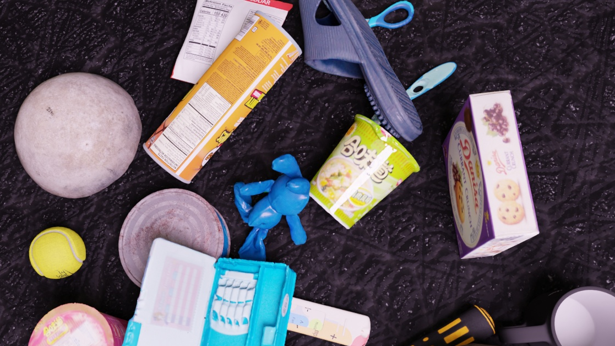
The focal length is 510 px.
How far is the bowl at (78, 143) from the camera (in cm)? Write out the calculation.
Edges: (14, 133), (141, 133)
True size across the view ≈ 16.9 cm
Size in pixels = 141 - 14 = 127 px
Distance = focal length * true size / size in pixels = 510 * 16.9 / 127 = 67.9 cm
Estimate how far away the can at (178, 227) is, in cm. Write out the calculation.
Edges: (118, 255), (223, 219)
True size across the view ≈ 13.8 cm
Size in pixels = sqrt((223 - 118)^2 + (255 - 219)^2) = 111 px
Distance = focal length * true size / size in pixels = 510 * 13.8 / 111 = 63.4 cm
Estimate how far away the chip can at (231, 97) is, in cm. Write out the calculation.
Edges: (284, 29), (163, 169)
True size across the view ≈ 23.0 cm
Size in pixels = sqrt((284 - 163)^2 + (169 - 29)^2) = 185 px
Distance = focal length * true size / size in pixels = 510 * 23.0 / 185 = 63.4 cm
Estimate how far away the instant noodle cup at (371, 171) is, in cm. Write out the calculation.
Edges: (393, 136), (326, 211)
True size across the view ≈ 11.8 cm
Size in pixels = sqrt((393 - 326)^2 + (211 - 136)^2) = 101 px
Distance = focal length * true size / size in pixels = 510 * 11.8 / 101 = 59.6 cm
